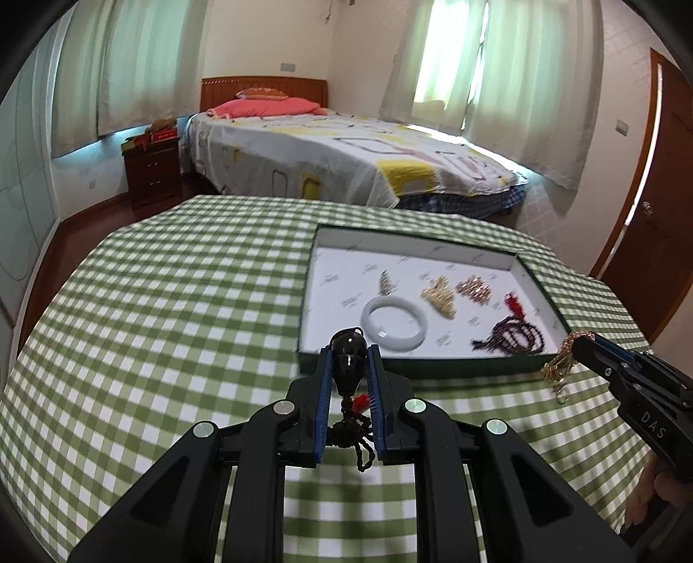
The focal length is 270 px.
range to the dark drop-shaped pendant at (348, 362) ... 11.4 cm
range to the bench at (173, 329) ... 22.2 cm
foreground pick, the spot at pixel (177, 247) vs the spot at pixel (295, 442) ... The spot at pixel (295, 442)
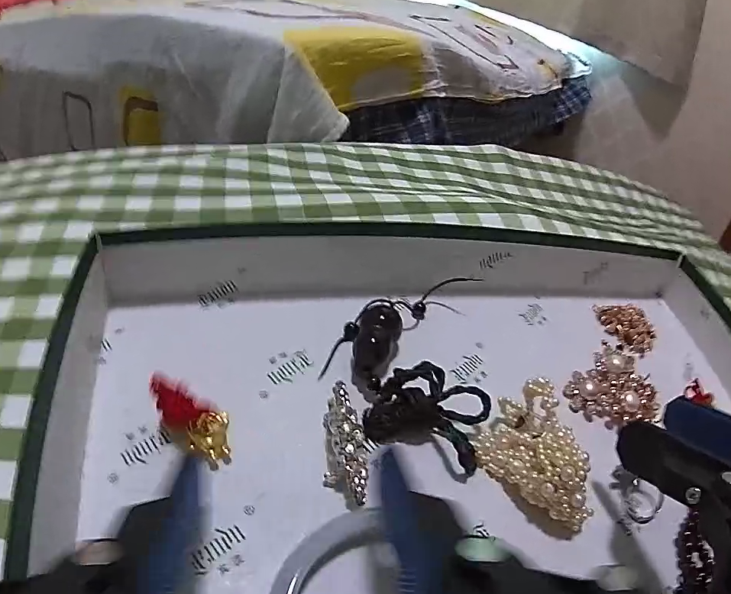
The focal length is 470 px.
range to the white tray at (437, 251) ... 20.6 cm
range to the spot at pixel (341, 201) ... 27.2 cm
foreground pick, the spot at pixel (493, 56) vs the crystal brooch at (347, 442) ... The crystal brooch at (347, 442)
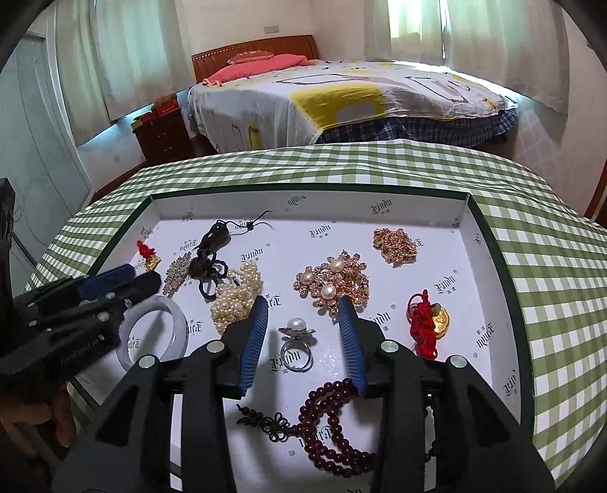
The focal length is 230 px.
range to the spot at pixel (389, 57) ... 129.2 cm
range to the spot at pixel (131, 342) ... 13.5 cm
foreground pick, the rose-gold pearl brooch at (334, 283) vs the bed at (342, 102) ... The rose-gold pearl brooch
